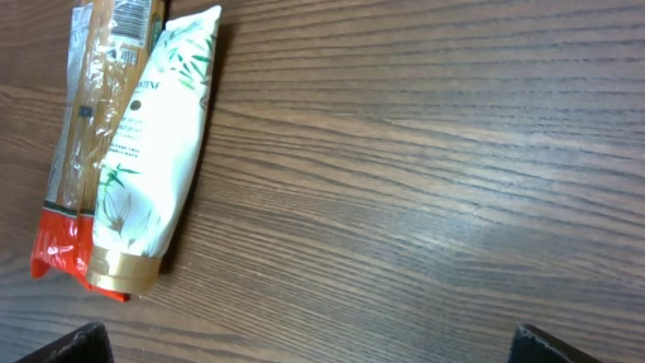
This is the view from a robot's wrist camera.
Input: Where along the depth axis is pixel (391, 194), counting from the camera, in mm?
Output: About 258 mm
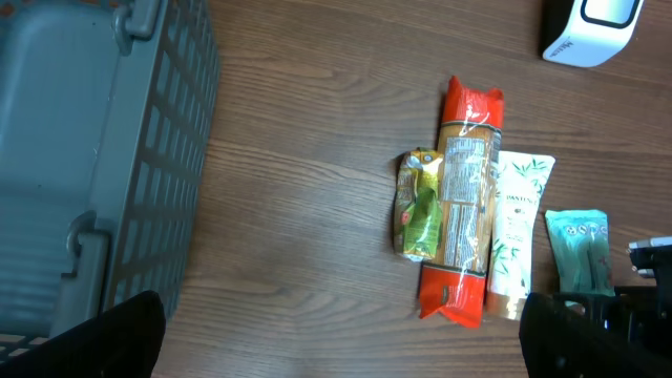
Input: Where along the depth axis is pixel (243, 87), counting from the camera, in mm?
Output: About 439 mm
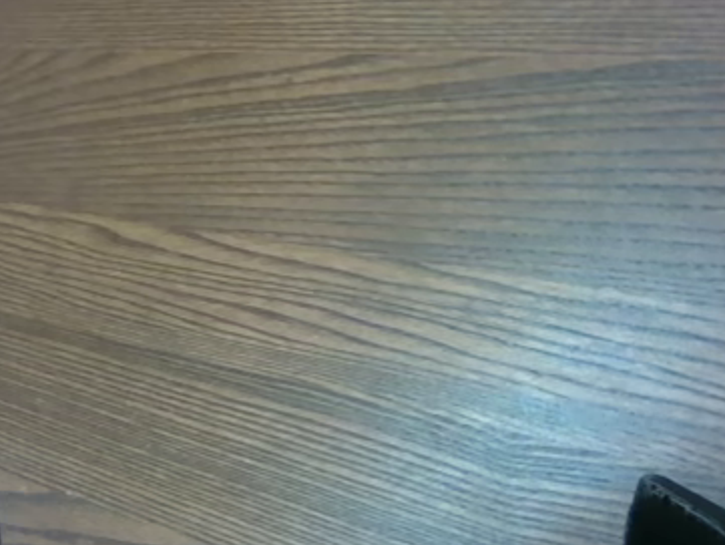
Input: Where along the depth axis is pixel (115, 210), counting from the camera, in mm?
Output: About 401 mm
